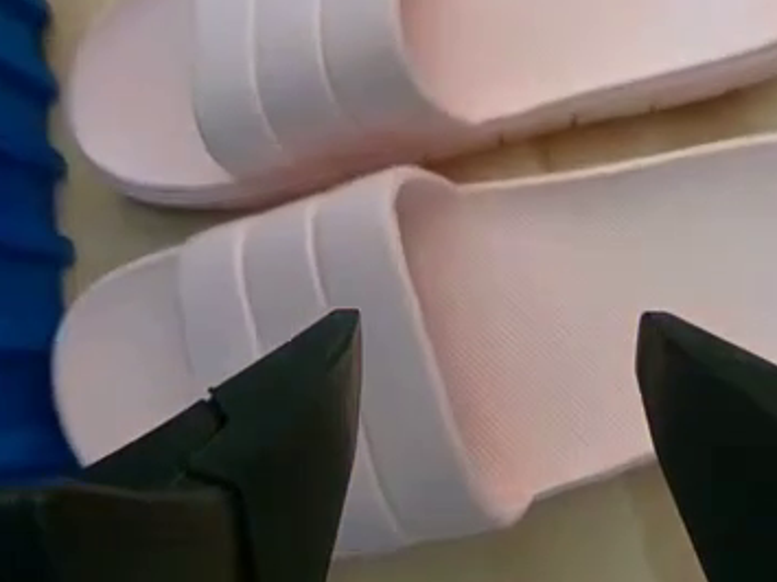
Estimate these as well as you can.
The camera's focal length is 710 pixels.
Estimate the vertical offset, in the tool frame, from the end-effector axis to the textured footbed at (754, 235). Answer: down: 22mm
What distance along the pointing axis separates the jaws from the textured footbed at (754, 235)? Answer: around 94mm
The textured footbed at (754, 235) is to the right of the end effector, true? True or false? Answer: true
